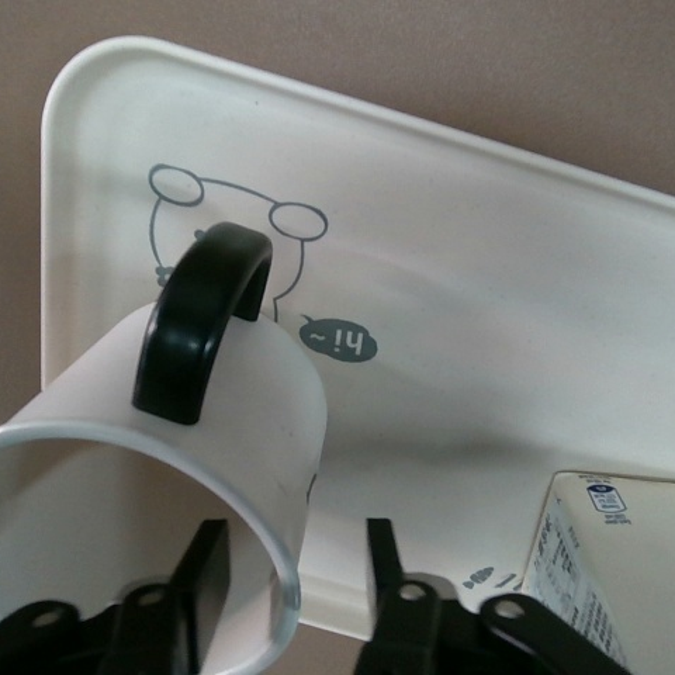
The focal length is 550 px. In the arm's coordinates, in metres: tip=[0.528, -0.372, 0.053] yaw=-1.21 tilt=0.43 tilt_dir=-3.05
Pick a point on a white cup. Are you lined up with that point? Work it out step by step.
White cup: at (79, 499)
Where the gripper would land: (297, 549)
Offset right in the image ≈ -0.075 m
Offset up in the image ≈ 0.004 m
Image right, in the arm's axes = (cos(yaw), sin(yaw)) = (cos(-1.21), sin(-1.21)) = (0.353, -0.936)
Image up, in the arm's axes = (-sin(yaw), cos(yaw)) = (0.936, 0.353)
Move = offset right × image right + offset up × image up = -0.075 × (0.353, -0.936) + 0.004 × (0.936, 0.353) = (-0.023, 0.072) m
New position = tip + move = (0.528, -0.372) + (-0.023, 0.072) = (0.505, -0.300) m
Length of the move = √((-0.023)² + 0.072²) = 0.076 m
Lined up (within 0.02 m)? 0.076 ≥ 0.02, so no
